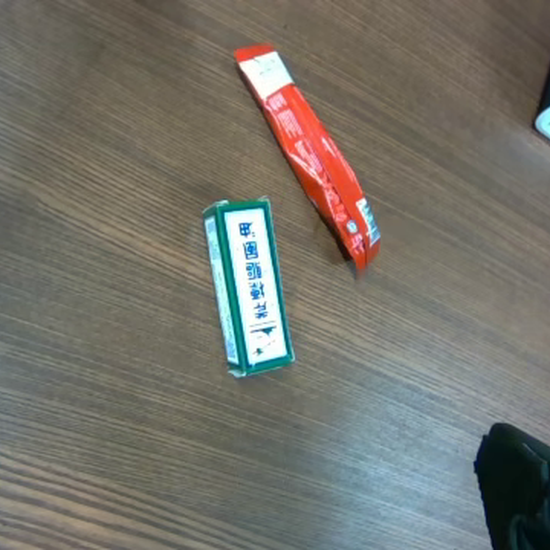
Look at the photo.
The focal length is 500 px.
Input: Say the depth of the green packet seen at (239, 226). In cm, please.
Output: 27.1 centimetres
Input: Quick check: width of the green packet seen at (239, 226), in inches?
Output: 1.4 inches
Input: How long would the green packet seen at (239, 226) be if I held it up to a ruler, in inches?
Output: 3.6 inches
